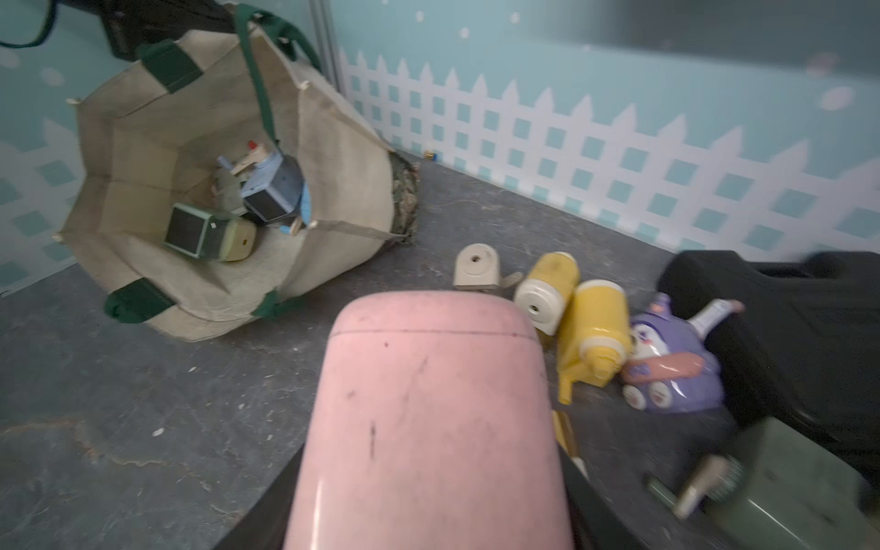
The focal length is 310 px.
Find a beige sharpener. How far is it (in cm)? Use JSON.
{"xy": [476, 267], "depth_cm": 32.9}
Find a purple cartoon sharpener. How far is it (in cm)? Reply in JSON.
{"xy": [671, 376], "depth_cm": 25.8}
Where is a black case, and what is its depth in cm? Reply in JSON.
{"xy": [785, 323], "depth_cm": 28.9}
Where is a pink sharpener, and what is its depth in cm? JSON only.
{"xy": [429, 405], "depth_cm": 6.7}
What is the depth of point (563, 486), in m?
0.07
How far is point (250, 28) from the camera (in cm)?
29.2
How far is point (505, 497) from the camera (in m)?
0.06
